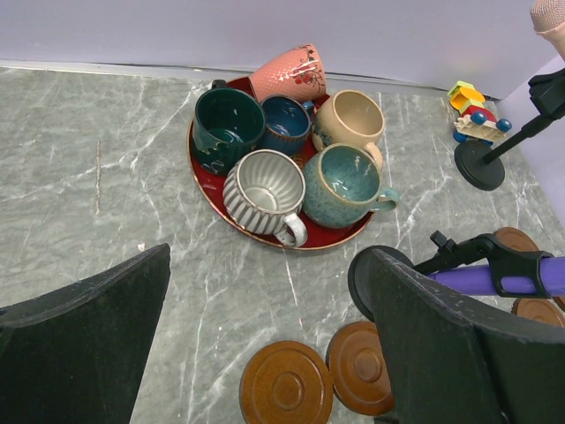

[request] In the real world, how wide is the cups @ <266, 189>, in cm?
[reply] Approx. 9.8 cm.
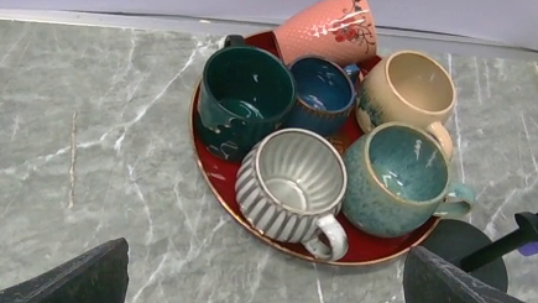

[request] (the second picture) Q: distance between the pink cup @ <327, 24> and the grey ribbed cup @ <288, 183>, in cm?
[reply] Approx. 18.1 cm.
